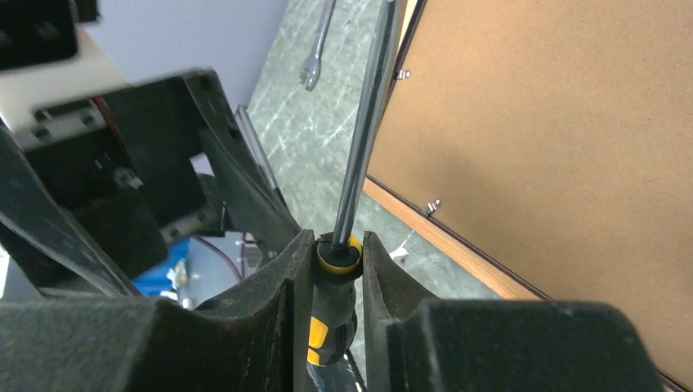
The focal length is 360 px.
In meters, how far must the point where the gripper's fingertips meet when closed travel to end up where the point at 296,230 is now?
0.05

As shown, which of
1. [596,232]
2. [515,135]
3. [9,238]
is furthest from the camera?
[515,135]

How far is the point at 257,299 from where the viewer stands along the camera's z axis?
78 mm

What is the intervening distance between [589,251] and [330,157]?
1.033ft

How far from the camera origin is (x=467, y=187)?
0.28 m

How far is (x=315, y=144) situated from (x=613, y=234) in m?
0.37

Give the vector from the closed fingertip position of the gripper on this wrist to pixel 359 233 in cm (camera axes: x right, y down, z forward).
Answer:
(1.3, 2.6, 24.8)

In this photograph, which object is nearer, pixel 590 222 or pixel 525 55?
pixel 590 222

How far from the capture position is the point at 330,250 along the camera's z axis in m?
0.13

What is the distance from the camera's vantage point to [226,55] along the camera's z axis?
2.182 ft

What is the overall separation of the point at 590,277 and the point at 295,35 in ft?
1.80

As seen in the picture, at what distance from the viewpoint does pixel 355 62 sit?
1.455 feet

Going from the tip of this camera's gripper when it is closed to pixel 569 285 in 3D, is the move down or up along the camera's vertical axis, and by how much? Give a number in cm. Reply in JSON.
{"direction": "down", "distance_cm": 3.7}

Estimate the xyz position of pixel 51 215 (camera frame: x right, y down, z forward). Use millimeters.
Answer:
(-127, 9, 148)

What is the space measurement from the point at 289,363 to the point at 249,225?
0.490 feet

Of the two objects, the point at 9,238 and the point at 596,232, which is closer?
the point at 9,238

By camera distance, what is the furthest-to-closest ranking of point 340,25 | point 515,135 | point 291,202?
1. point 291,202
2. point 340,25
3. point 515,135

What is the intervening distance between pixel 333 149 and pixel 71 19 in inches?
12.24

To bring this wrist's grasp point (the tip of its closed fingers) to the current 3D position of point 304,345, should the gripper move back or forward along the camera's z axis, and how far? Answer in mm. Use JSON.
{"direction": "back", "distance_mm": 50}

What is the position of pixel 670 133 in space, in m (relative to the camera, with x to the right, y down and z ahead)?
(0.169, -0.032, 0.187)

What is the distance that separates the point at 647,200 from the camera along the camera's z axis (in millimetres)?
191

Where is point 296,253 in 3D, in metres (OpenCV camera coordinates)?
(-0.018, 0.019, 0.113)

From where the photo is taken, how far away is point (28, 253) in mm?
157

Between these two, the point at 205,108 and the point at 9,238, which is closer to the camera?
the point at 9,238

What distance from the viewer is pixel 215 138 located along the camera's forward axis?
20.1cm

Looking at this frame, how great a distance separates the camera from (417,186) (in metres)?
0.33

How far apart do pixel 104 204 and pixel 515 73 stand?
0.918ft
